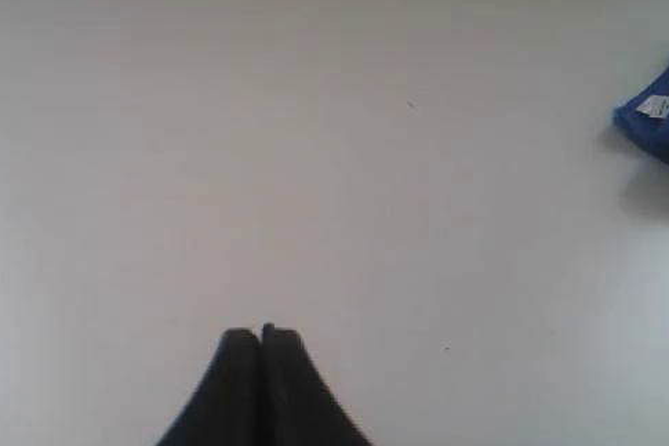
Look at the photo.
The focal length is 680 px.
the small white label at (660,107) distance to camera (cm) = 35.9
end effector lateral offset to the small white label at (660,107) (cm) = 21.3 to the right
